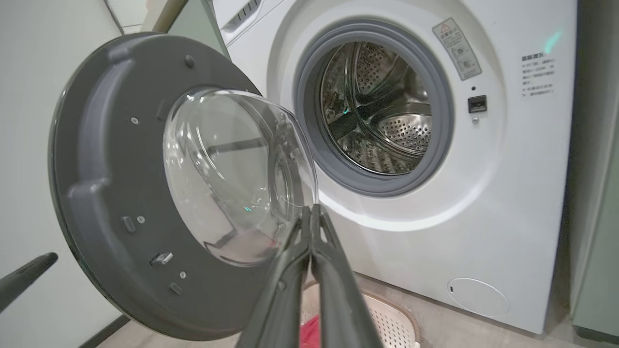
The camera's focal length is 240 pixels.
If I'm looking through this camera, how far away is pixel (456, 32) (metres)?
I'd estimate 0.300 metres.
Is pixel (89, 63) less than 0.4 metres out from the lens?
yes
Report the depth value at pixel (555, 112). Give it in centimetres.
Maybe 26.6 centimetres.
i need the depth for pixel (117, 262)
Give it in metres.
I'd say 0.201 metres.
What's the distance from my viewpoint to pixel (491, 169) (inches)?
It's roughly 13.8 inches from the lens.
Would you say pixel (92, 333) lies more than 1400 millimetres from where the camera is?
no
